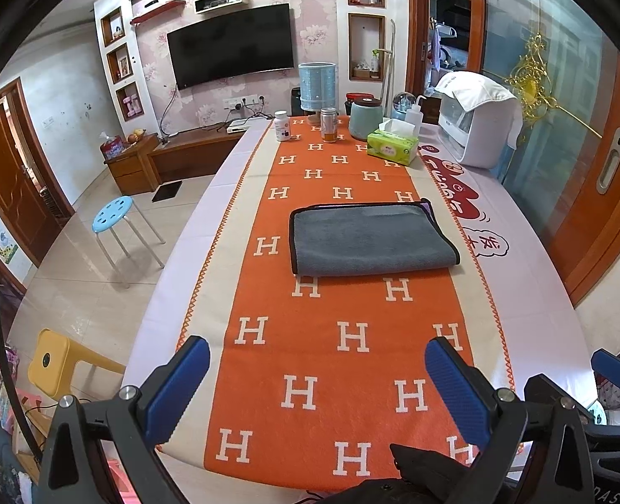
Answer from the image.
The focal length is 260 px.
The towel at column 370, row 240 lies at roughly 459 millimeters from the camera.
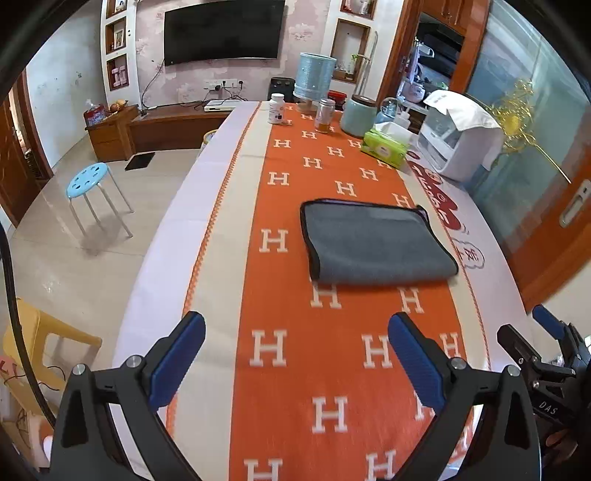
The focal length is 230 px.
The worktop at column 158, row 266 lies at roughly 310 millimeters from the camera.
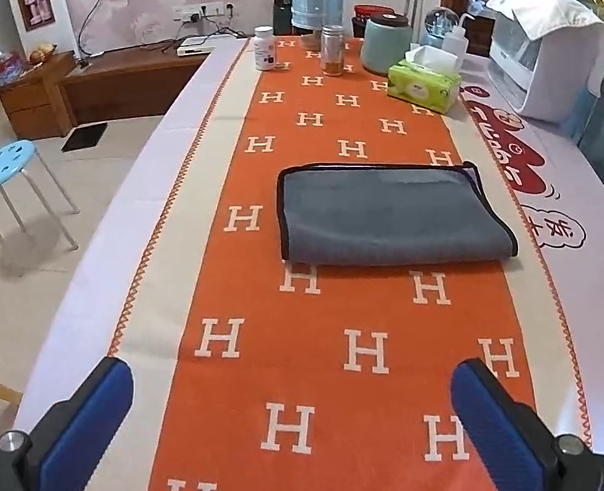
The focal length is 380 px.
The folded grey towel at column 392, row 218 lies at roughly 474 millimeters from the camera.
